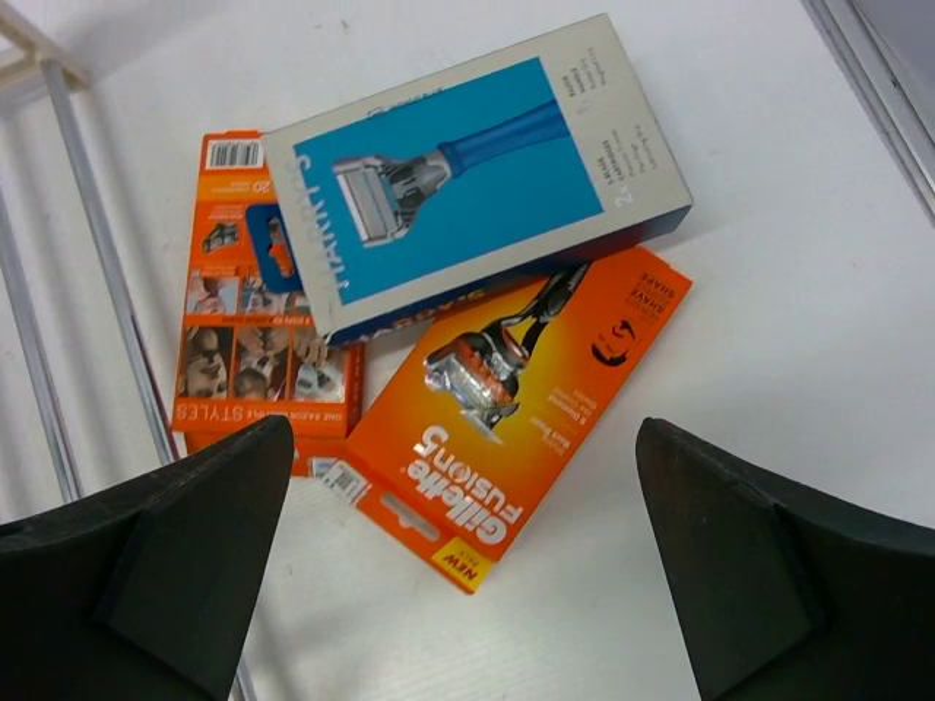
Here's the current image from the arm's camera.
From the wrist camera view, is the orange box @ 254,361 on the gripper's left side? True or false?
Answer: True.
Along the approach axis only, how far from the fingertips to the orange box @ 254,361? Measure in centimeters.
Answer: Approximately 11 centimeters.
